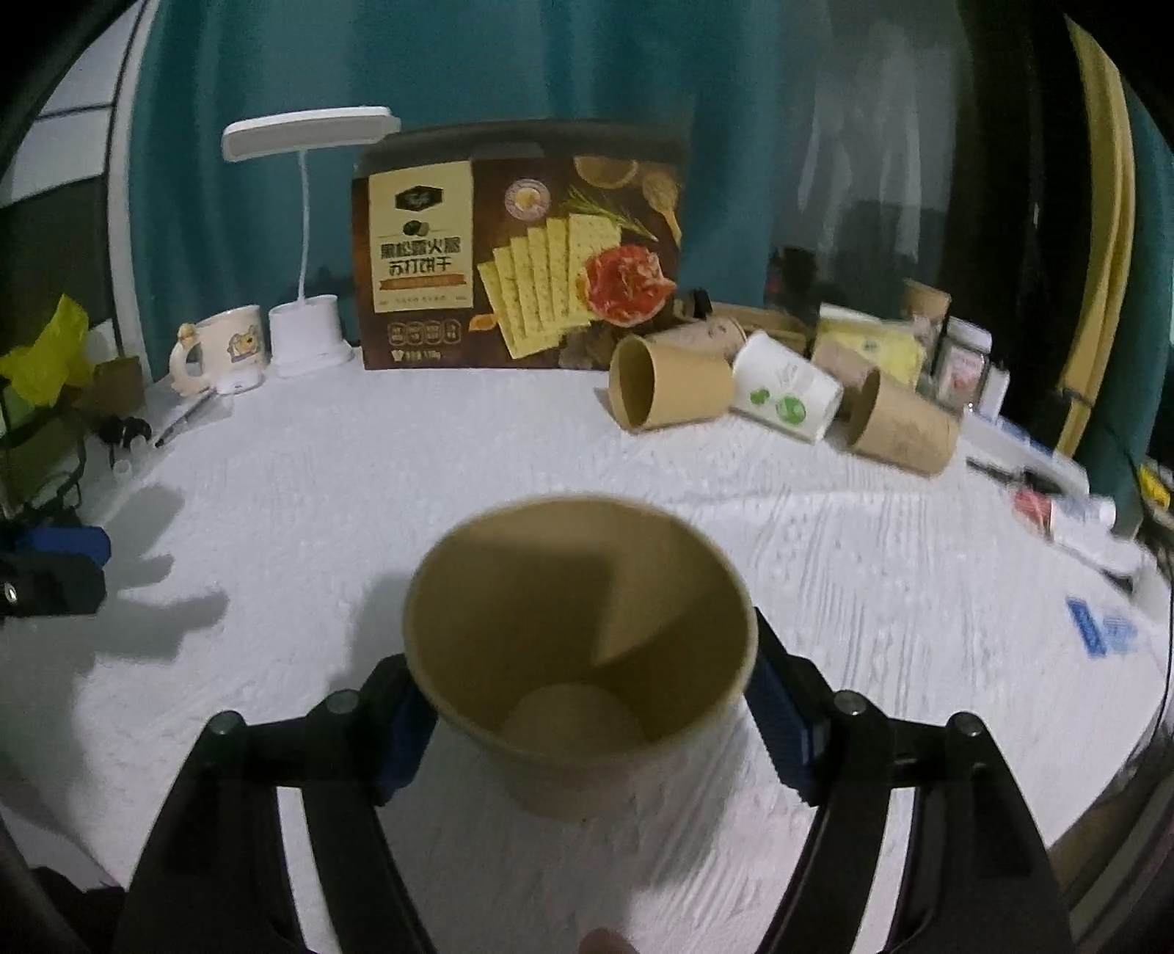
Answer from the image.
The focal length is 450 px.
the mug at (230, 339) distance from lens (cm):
38.4
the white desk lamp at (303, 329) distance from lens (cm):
42.9
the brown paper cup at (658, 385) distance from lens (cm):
29.8
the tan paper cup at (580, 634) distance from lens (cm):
13.7
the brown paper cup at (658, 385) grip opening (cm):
6.0
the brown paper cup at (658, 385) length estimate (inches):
3.9
